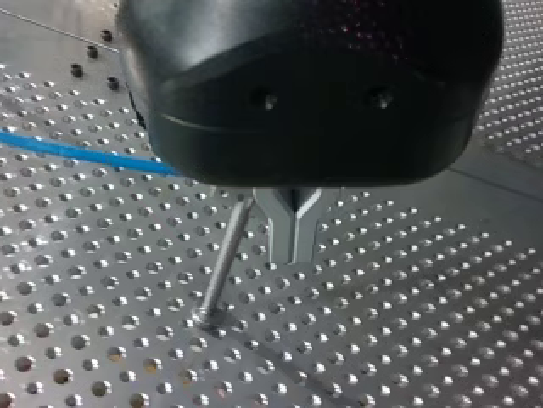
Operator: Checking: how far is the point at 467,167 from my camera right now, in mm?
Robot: About 476 millimetres
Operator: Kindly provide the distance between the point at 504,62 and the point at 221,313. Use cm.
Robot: About 51.6 centimetres
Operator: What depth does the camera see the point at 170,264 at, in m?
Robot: About 0.317 metres
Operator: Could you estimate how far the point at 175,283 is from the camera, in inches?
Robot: About 12.2 inches
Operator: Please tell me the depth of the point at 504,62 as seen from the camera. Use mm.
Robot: About 642 millimetres
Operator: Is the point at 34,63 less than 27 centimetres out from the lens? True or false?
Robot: False
